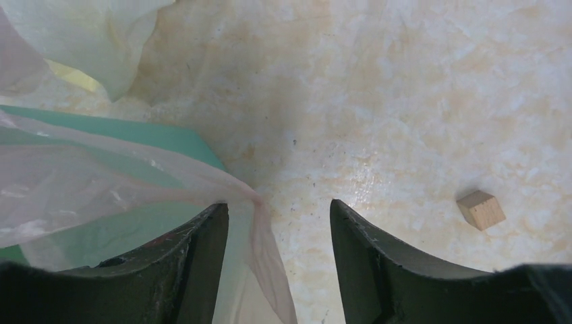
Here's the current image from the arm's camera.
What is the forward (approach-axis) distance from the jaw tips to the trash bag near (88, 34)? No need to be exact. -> 17 cm
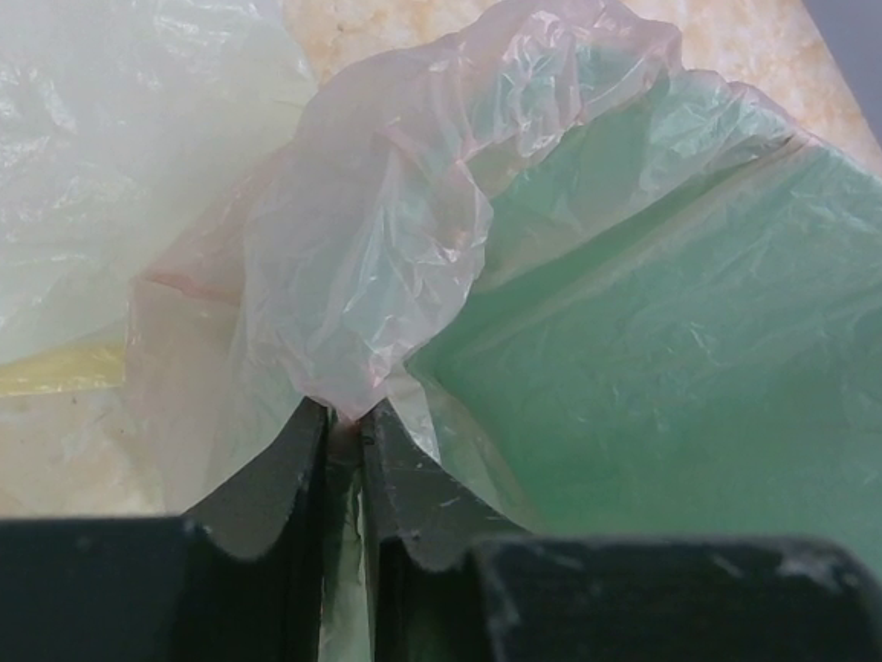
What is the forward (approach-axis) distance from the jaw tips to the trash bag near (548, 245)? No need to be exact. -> 11 cm
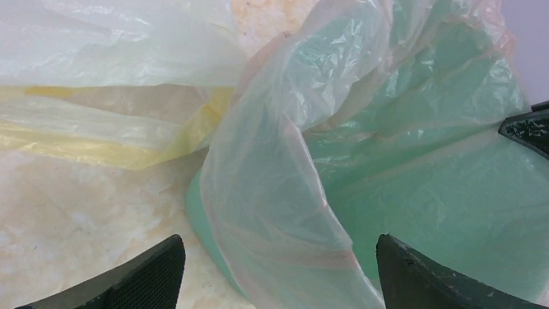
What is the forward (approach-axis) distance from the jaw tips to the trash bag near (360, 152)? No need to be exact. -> 18 cm
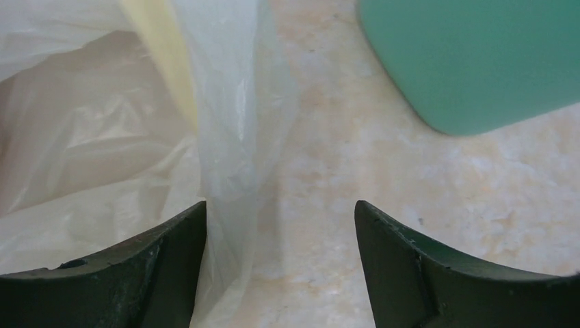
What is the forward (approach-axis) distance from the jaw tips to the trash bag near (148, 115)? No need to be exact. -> 10 cm
